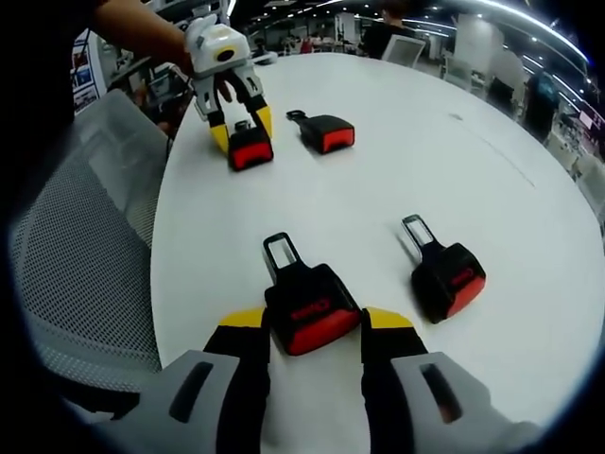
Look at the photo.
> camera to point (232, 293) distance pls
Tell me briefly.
Maybe 13.9 centimeters.
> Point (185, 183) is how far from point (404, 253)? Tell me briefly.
Roughly 26.9 centimeters in a straight line.
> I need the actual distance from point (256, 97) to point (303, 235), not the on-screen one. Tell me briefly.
Estimated: 20.9 centimeters.
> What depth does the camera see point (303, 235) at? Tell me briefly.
The camera is 16.7 centimeters from point (303, 235).
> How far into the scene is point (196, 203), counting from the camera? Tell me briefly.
About 20.4 centimeters from the camera.
